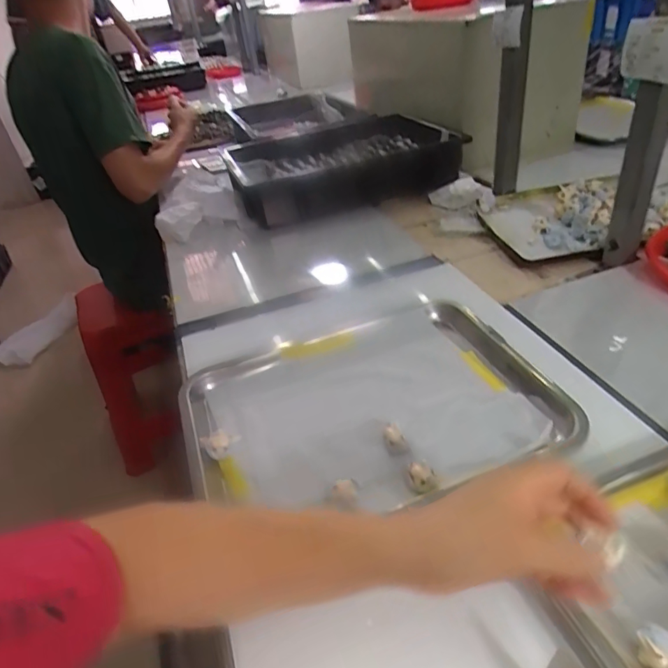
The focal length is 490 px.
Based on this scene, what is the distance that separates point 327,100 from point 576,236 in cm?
111.6

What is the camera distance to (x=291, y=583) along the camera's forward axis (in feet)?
0.950

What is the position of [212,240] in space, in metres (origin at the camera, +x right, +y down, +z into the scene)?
(-0.235, -0.181, 0.953)

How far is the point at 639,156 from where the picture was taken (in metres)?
0.608

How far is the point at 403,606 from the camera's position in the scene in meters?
0.336

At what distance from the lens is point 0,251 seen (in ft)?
7.669

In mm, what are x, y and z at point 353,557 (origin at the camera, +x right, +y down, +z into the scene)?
(11, 126, 276)

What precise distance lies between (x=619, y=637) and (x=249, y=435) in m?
0.326

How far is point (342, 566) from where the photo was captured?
0.280 metres

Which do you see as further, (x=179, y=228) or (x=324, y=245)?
(x=324, y=245)

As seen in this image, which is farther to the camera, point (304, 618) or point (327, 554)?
point (304, 618)

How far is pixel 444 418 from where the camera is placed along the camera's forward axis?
0.473 metres

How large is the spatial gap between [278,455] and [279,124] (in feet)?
4.711

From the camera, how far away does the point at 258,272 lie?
3.466ft

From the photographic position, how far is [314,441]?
474 mm

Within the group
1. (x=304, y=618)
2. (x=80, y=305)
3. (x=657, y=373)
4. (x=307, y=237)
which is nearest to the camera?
(x=304, y=618)

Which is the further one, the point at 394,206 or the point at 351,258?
the point at 351,258

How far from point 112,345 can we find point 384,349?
110.8cm

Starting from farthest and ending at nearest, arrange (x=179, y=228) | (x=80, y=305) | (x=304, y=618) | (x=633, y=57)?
(x=80, y=305)
(x=633, y=57)
(x=179, y=228)
(x=304, y=618)

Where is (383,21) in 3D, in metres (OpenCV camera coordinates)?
(0.132, -0.835, 1.310)

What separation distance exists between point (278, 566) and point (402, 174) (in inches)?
32.22

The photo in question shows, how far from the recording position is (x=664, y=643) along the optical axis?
0.971 ft

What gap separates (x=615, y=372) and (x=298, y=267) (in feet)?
2.284
